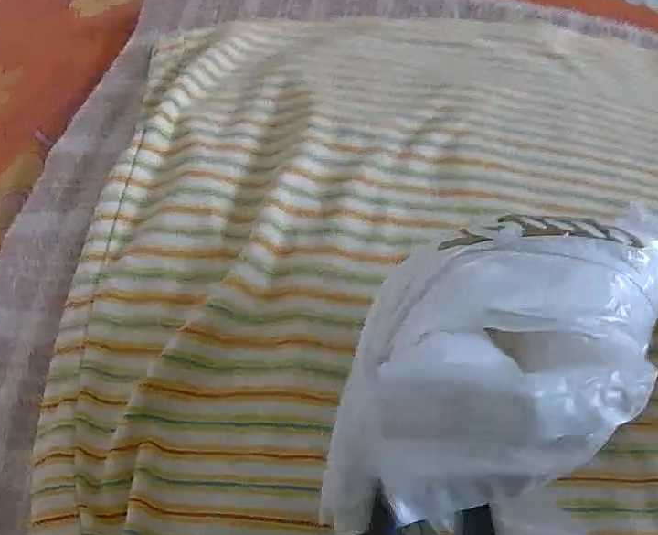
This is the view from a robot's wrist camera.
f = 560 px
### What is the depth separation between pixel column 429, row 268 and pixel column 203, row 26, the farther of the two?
Approximately 17.3 cm

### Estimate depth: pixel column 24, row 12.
Approximately 39.6 cm

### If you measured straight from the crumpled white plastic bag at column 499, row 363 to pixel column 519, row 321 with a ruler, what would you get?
Approximately 1.1 cm

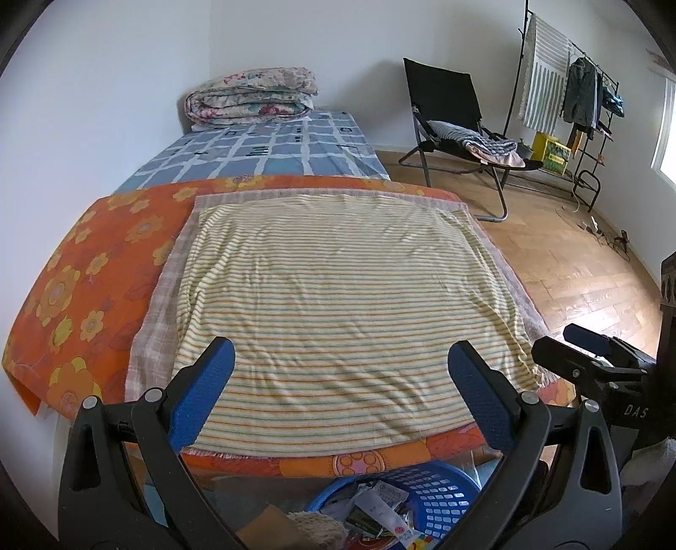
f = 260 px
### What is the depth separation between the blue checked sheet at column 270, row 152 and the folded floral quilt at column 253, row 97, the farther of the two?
Approximately 27.1 cm

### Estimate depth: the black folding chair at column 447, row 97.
Approximately 132.8 cm

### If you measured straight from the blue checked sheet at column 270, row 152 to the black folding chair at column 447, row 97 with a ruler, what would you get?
Approximately 126.4 cm

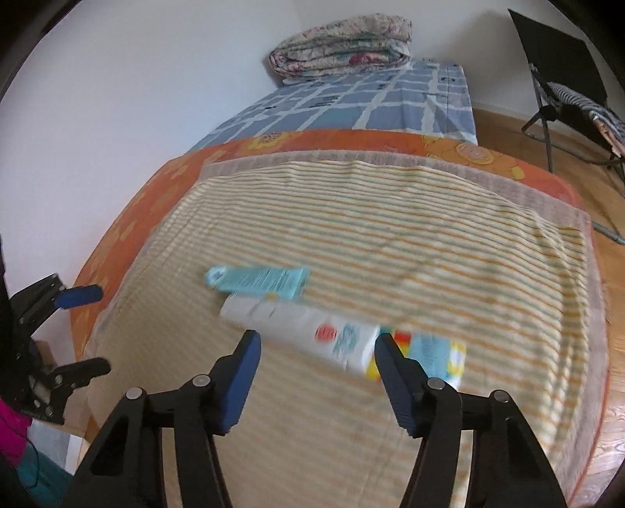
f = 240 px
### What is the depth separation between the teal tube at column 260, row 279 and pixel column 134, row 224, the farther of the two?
Approximately 27.0 cm

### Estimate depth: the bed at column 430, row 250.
Approximately 18.8 cm

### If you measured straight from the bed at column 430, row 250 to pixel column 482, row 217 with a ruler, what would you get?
Approximately 7.5 cm

